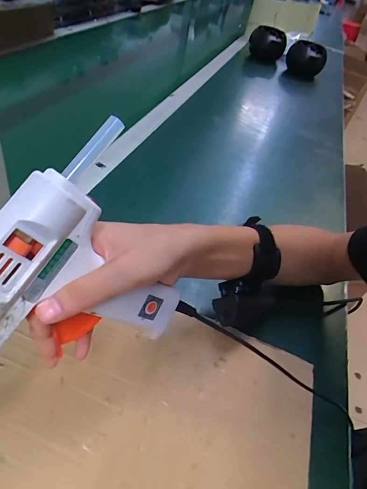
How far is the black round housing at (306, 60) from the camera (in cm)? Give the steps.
Endpoints: (285, 60), (326, 60)
Actual size ≈ 14.3 cm
Apparent size = 326 - 285 = 41 px
Focal length ≈ 340 px
Depth = focal length · actual size / apparent size = 340 · 14.3 / 41 = 118.6 cm
